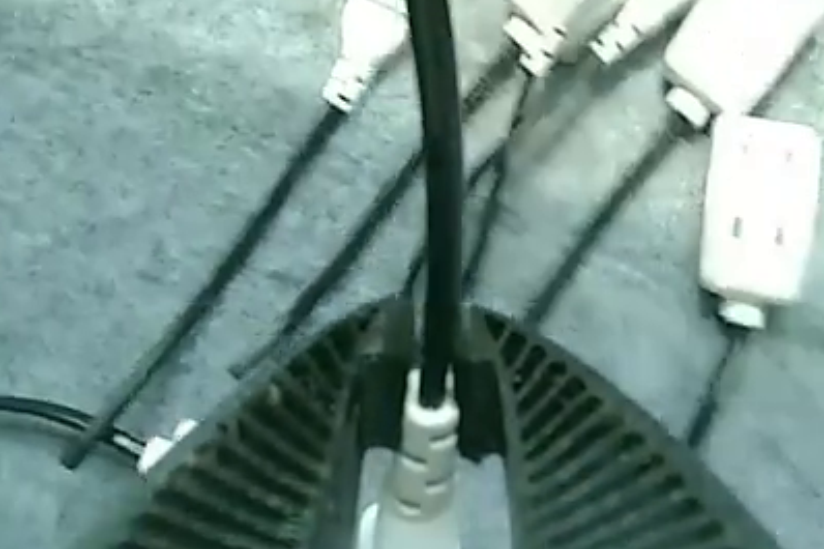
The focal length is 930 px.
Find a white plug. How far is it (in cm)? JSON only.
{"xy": [760, 197], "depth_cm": 26.4}
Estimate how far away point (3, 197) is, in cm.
29.2
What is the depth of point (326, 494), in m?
0.09
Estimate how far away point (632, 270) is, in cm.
28.2
